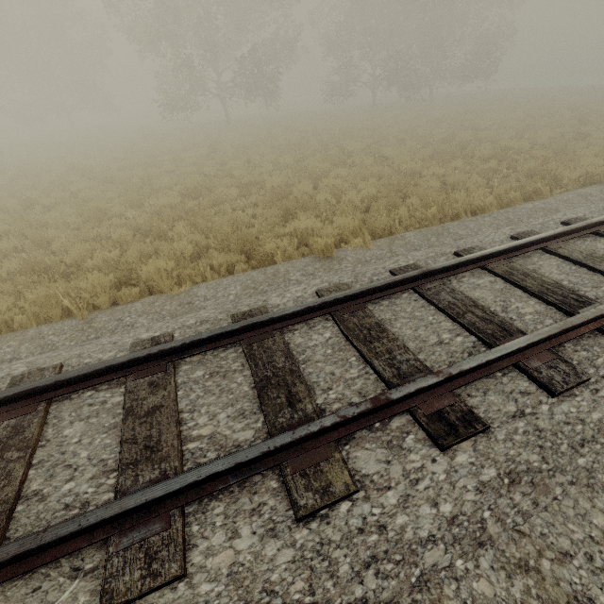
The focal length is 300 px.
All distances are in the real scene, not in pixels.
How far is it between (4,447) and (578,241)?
7.88 metres

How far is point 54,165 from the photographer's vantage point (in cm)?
1741

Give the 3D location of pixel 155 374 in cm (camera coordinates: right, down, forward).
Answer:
(-156, 77, 321)

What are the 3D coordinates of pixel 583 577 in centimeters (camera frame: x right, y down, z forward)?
(174, 170, 186)

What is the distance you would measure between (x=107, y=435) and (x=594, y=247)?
7.02 m

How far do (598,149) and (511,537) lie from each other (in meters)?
12.9

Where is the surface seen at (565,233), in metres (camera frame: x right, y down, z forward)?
(4.30, -1.12, 4.92)

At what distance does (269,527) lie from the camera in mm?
2066

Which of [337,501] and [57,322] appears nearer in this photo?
[337,501]

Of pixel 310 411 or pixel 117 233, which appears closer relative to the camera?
pixel 310 411

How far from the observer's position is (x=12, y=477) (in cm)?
243

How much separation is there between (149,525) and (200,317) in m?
2.42

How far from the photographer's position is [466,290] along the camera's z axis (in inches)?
162

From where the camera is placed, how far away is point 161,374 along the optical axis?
3207mm

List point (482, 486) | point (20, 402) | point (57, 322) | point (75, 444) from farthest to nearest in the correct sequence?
point (57, 322), point (20, 402), point (75, 444), point (482, 486)

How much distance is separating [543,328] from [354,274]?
2414 millimetres

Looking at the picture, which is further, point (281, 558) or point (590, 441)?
point (590, 441)

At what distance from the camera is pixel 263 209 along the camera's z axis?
8680 millimetres

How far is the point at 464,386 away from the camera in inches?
113

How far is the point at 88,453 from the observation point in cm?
260

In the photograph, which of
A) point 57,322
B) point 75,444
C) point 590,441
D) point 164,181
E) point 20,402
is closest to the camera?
point 590,441

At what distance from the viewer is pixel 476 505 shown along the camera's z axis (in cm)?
213
